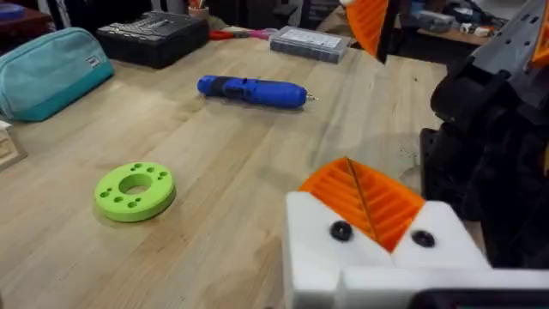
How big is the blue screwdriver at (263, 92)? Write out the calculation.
Actual size ≈ 21.0 cm
Endpoints: (197, 84), (308, 98)
Apparent size = √((308 - 197)² + (98 - 84)²) = 112 px
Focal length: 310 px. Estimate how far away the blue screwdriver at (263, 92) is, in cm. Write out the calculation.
Depth = focal length × actual size / apparent size = 310 × 21.0 / 112 = 58.1 cm
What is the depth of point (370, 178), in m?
0.141
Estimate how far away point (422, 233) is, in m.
0.109
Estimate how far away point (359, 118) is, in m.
0.595
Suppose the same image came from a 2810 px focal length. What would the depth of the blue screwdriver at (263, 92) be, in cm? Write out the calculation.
Depth = focal length × actual size / apparent size = 2810 × 21.0 / 112 = 526.9 cm
